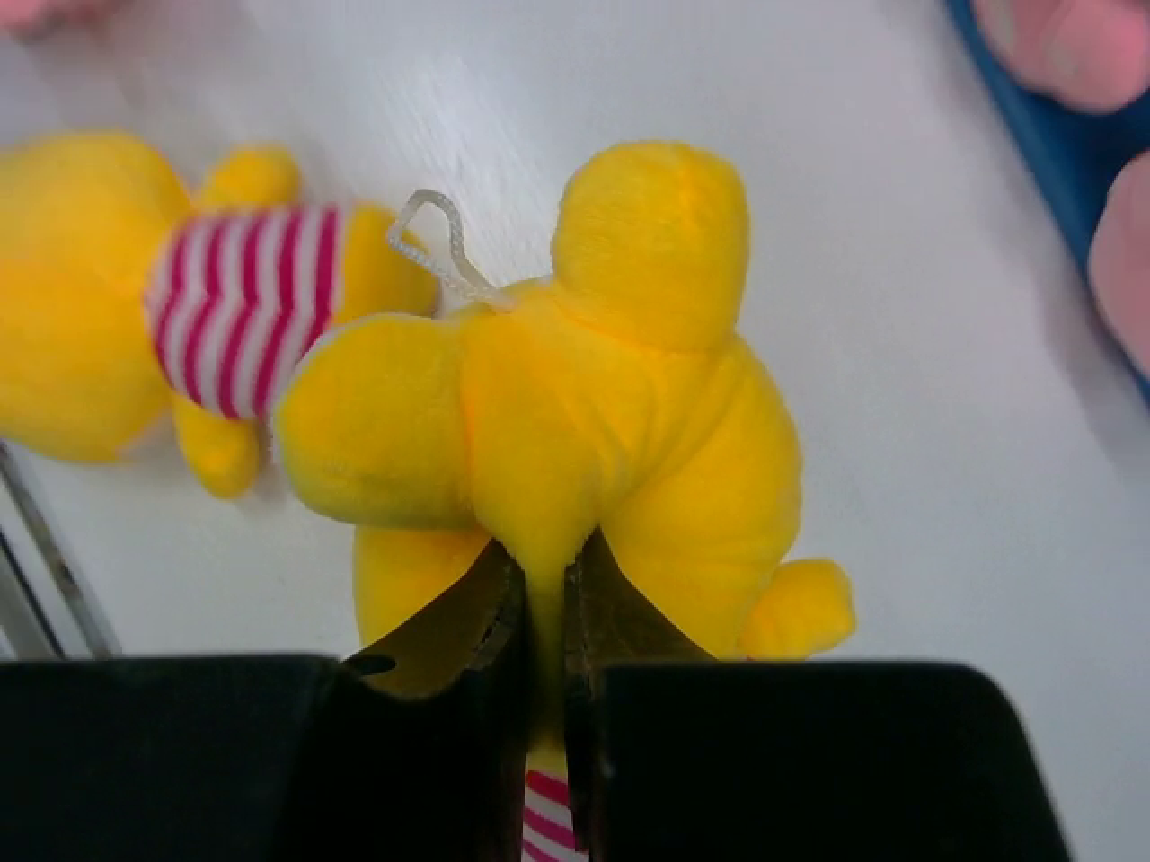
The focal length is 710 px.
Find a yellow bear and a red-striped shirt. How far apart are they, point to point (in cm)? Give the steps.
Yellow bear: at (608, 404), depth: about 13.1 cm
Red-striped shirt: at (245, 282), depth: about 21.9 cm
Difference in the image plane: about 11.7 cm
Depth difference = 21.9 - 13.1 = 8.8 cm
Distance = sqrt(difference in the image plane^2 + depth difference^2) = sqrt(11.7^2 + 8.8^2) = 14.6 cm
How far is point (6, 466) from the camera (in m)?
0.304
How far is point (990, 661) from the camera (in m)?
0.306
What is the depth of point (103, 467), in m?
0.298
